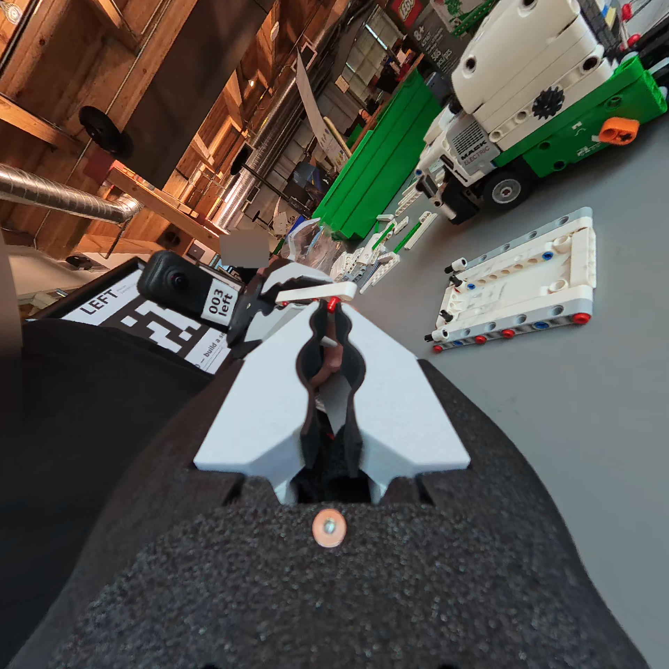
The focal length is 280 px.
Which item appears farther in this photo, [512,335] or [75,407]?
[75,407]

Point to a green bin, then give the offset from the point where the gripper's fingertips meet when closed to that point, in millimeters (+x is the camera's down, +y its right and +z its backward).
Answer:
(380,163), offset (-300, 85, -365)

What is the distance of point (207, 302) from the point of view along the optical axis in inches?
10.32

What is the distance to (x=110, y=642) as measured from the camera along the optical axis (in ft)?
0.12

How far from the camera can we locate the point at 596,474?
0.10m

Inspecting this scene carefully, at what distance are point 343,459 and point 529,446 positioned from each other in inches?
4.45

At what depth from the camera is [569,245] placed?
0.15m

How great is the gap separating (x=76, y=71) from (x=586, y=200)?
461.0 cm

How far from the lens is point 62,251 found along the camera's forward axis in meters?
3.36

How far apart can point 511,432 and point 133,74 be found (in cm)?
463.1

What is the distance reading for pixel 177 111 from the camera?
3332mm

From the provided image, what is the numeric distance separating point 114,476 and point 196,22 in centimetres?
488.5

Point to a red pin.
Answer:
[331,302]

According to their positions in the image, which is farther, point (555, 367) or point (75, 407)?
point (75, 407)

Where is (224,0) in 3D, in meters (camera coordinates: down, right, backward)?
(-3.789, -1.246, -3.181)

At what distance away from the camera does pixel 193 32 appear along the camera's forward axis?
3.19 metres

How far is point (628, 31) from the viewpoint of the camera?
0.21m

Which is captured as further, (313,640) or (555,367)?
(555,367)

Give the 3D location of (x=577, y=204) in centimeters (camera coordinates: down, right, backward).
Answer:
(-7.7, 14.4, -16.7)
